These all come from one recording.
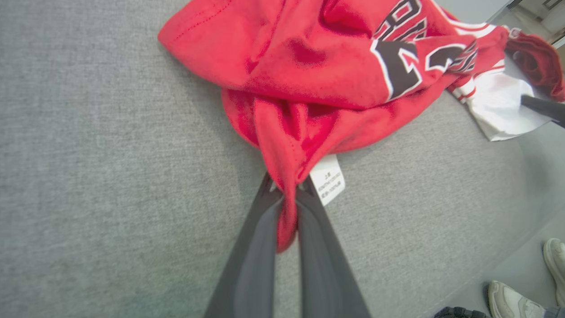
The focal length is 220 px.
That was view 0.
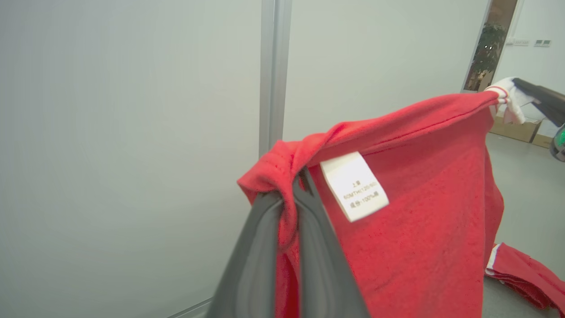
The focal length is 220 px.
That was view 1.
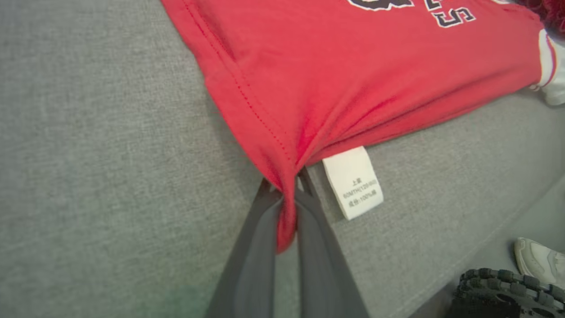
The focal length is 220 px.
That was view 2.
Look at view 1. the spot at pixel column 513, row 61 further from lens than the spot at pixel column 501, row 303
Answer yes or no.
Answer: Yes.
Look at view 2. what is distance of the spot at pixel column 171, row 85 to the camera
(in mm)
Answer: ~108 mm.
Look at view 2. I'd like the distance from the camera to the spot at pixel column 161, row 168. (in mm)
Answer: ~95 mm.
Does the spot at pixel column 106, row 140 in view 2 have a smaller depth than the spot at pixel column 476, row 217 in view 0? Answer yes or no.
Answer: Yes.
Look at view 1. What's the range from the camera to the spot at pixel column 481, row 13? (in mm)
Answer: ~653 mm.
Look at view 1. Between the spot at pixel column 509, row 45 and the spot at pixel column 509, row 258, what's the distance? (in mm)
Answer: ~3883 mm.
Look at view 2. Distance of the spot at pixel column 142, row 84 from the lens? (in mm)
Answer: ~105 mm.
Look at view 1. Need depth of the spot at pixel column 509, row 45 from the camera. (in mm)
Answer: ~2780 mm.
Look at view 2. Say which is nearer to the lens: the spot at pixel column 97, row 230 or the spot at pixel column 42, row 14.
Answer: The spot at pixel column 97, row 230.
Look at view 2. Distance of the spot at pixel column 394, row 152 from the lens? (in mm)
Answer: ~134 mm.
